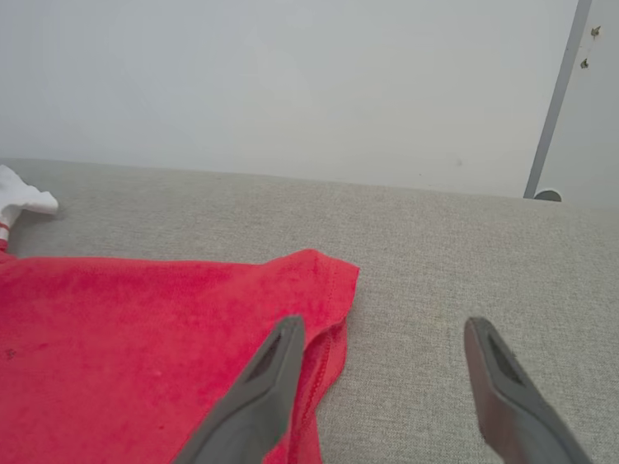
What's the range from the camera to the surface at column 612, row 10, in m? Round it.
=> 0.47 m
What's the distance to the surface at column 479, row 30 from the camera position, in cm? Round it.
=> 46 cm
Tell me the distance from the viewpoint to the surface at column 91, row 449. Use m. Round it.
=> 0.18 m
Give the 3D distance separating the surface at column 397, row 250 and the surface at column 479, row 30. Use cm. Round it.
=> 32 cm
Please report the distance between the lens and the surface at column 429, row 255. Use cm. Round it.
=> 28 cm
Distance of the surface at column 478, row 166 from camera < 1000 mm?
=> yes
